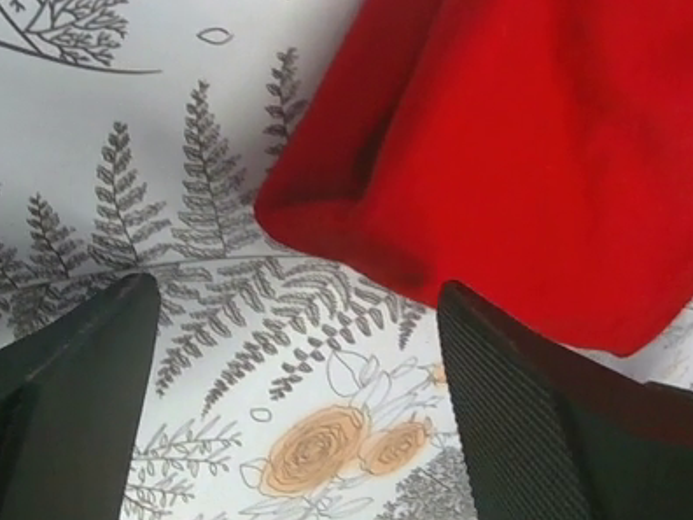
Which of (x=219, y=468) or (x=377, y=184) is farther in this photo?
(x=219, y=468)

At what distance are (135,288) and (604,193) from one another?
138mm

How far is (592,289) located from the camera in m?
0.23

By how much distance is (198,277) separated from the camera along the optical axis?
15.8 centimetres

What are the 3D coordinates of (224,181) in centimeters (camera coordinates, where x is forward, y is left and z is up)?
(14.7, 2.6, 1.7)

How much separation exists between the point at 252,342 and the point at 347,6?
3.51 inches

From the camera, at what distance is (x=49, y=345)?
10.0cm

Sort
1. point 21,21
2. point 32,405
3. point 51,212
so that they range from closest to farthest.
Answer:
point 32,405 < point 21,21 < point 51,212

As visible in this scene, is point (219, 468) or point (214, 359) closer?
point (214, 359)

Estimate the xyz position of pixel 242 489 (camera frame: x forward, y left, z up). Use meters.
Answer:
(0.219, 0.033, -0.072)

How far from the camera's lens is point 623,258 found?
0.752 ft

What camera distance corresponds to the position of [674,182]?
22.1 centimetres

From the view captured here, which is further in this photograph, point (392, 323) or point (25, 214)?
point (392, 323)

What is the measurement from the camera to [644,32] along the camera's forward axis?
0.565 feet

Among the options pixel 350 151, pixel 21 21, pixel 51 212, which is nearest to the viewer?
pixel 21 21

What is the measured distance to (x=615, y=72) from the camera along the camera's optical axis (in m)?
0.17

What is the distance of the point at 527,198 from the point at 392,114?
2.23 inches

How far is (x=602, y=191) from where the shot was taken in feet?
0.67

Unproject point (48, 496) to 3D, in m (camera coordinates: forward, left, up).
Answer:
(0.089, 0.039, -0.031)

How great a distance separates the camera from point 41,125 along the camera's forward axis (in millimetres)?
117

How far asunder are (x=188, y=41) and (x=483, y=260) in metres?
0.10

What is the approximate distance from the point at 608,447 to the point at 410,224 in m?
0.10
